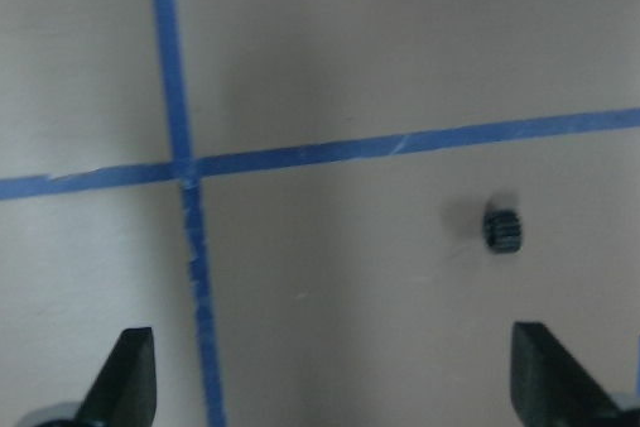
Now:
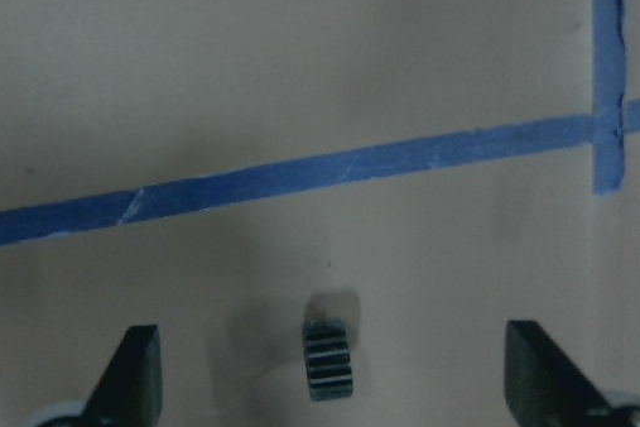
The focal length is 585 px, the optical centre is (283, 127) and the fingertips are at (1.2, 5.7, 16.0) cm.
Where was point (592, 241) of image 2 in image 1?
out of view
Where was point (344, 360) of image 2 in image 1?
[517, 228]
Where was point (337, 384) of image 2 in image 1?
[511, 242]
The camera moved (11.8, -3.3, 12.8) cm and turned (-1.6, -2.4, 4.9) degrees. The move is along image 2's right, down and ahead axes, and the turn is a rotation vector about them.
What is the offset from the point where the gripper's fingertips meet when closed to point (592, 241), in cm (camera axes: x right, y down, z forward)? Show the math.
Match in image 1: out of view, so can't triangulate
Estimated depth ≈ 18.0 cm
Right of the camera = (x - centre x) * depth / focal length = (592 - 283) * 18.0 / 585 = 9.5 cm
Down from the camera = (y - centre y) * depth / focal length = (241 - 127) * 18.0 / 585 = 3.5 cm
From the fingertips = (right, down, depth) - fingertips = (9.5, 3.5, 18.0) - (1.2, 5.7, 16.0) = (8.3, -2.2, 2.0) cm
Would the fingertips close on that exact spot? no
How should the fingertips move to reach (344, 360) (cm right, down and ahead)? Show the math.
Match in image 1: (517, 228)
Lens distortion: small
Without the rotation = (517, 228) rotated by (1.6, 2.4, -4.9) degrees = (552, 191)
Disparity in x = 552 - 344 = 208 px
Pixels from centre = 552 - 283 = 269 px
Depth = (focal length * move right - pixels from centre * move ahead) / disparity = (585 * 11.8 - 269 * 12.8) / 208 = (6903 - 3443.2) / 208 = 3459.8 / 208 = 16.6 cm
Right of the camera = (x - centre x) * depth / focal length = (344 - 283) * 16.6 / 585 = 1.7 cm
Down from the camera = (y - centre y) * depth / focal length = (360 - 127) * 16.6 / 585 = 6.6 cm
From the fingertips = (right, down, depth) - fingertips = (1.7, 6.6, 16.6) - (1.2, 5.7, 16.0) = (0.5, 0.9, 0.6) cm
Would the fingertips close on that exact spot? yes
